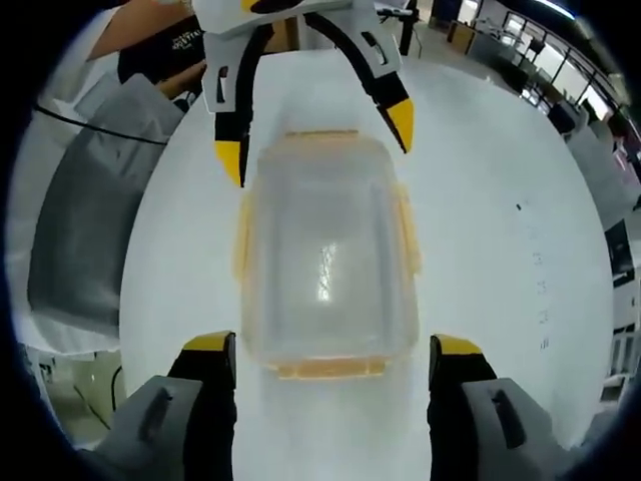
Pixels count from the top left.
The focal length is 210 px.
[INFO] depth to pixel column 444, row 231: 8.1 in
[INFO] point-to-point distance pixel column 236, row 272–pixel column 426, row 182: 9.2 in
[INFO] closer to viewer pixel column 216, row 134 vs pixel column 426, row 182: Pixel column 216, row 134
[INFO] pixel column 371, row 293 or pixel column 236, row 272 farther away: Pixel column 236, row 272
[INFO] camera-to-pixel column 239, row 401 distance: 5.9 in
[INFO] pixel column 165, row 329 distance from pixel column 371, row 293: 8.9 in
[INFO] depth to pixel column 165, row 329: 6.8 in
